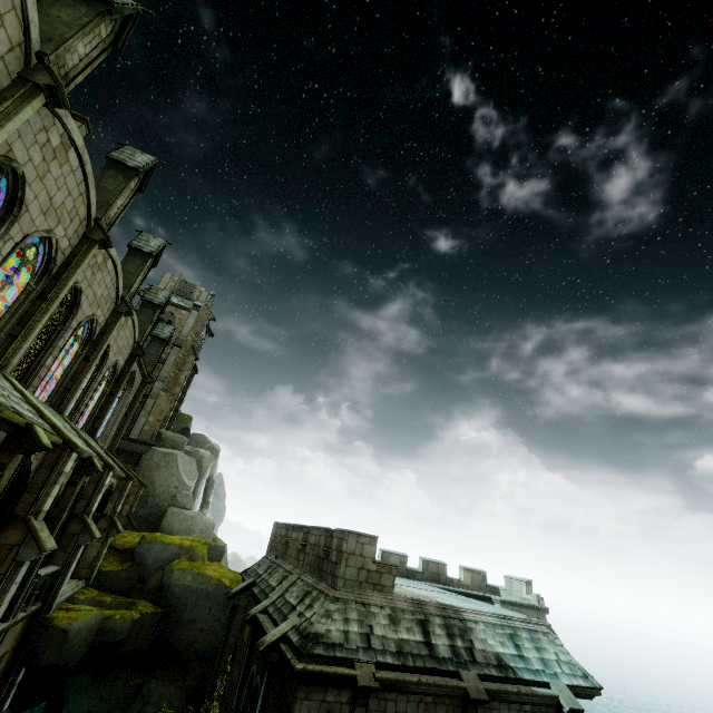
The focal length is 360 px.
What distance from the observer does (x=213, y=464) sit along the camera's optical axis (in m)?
38.3

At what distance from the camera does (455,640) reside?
12531mm

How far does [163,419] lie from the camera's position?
106 feet

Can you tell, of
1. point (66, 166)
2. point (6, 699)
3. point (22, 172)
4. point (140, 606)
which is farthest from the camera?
point (140, 606)

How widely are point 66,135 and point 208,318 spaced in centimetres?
2731

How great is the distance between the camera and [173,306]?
117ft

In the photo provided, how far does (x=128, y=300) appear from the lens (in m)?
20.0

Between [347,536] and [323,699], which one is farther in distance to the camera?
[347,536]

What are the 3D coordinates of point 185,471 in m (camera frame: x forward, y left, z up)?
(30.88, 14.81, -9.99)

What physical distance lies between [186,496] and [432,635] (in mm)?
23553

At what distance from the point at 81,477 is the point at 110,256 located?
9.79 metres

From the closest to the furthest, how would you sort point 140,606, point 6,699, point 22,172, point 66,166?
point 22,172 → point 66,166 → point 6,699 → point 140,606

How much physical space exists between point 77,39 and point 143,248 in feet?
39.3

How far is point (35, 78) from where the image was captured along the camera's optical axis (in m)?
8.91

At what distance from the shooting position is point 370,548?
13344 mm

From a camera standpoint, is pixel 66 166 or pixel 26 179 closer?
pixel 26 179

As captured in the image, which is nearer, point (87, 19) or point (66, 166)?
point (87, 19)

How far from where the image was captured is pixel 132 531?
24609 mm

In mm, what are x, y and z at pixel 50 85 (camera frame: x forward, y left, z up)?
(9047, 7761, 6884)

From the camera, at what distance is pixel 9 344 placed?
1171 centimetres

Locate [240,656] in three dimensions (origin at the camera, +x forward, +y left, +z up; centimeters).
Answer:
(1625, 531, -1369)

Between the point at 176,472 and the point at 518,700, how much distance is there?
1054 inches

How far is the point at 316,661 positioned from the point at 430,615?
15.3ft
